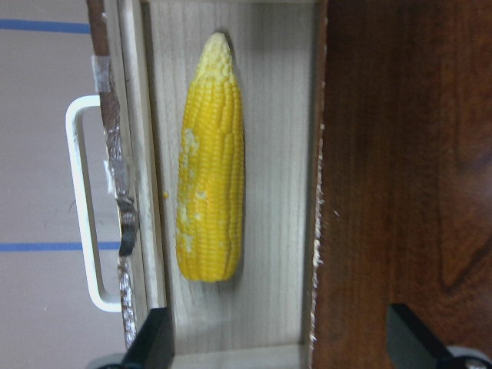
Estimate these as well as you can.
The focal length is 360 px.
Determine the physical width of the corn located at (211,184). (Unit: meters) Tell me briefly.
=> In reality, the corn located at (211,184) is 0.044 meters wide.
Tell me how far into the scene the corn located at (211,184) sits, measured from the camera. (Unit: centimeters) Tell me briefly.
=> The corn located at (211,184) lies at roughly 24.0 centimeters from the camera.
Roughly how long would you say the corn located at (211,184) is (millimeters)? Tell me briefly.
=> From one end to the other, the corn located at (211,184) is roughly 173 millimeters.
